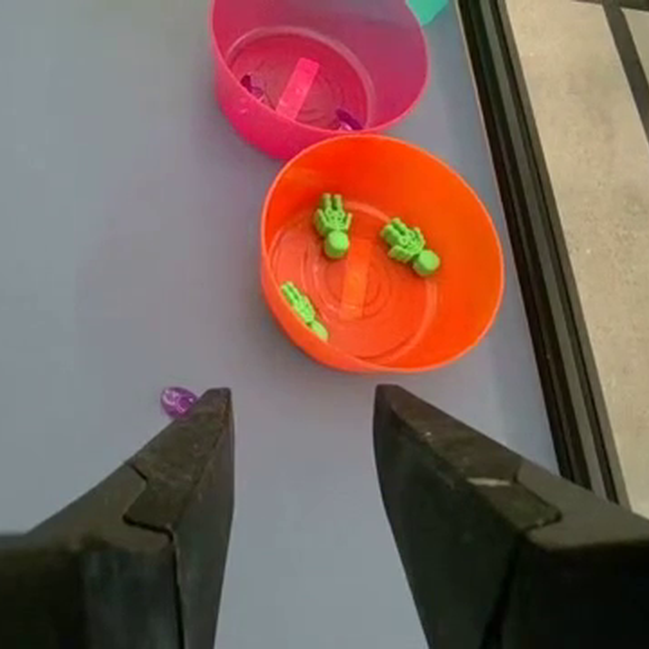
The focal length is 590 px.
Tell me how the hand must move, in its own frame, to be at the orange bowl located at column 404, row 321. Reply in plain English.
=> The TCP reaches the orange bowl located at column 404, row 321 after a tool-frame translation of 2.8 in to the right, 2.0 in down and 7.4 in forward.
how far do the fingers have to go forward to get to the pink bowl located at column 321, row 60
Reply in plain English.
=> Measured along the approach axis, the fingertips are short of the pink bowl located at column 321, row 60 by 11.2 in.
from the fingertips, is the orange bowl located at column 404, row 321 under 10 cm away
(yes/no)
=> No
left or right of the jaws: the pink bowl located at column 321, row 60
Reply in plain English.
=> The side of the gripper that the pink bowl located at column 321, row 60 is on is the right.
